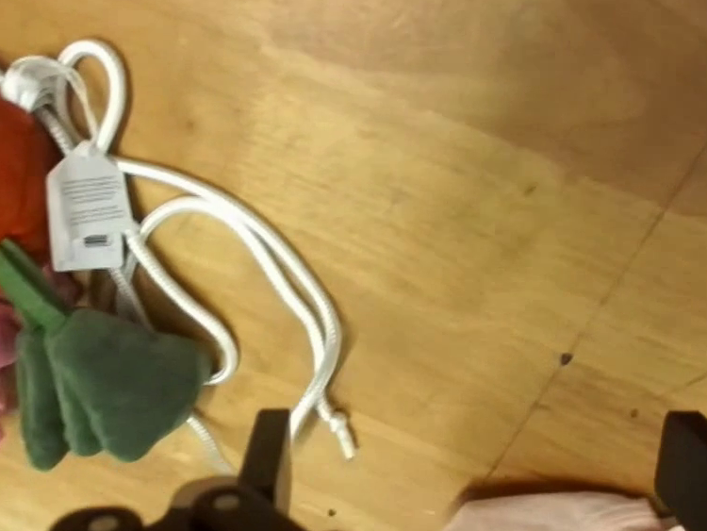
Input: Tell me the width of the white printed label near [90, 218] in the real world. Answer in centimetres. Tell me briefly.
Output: The white printed label near [90, 218]: about 3.5 centimetres.
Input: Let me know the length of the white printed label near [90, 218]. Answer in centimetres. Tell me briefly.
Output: Best guess, 5.4 centimetres.
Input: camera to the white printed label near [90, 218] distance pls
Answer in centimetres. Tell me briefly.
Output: About 29.8 centimetres from the camera.
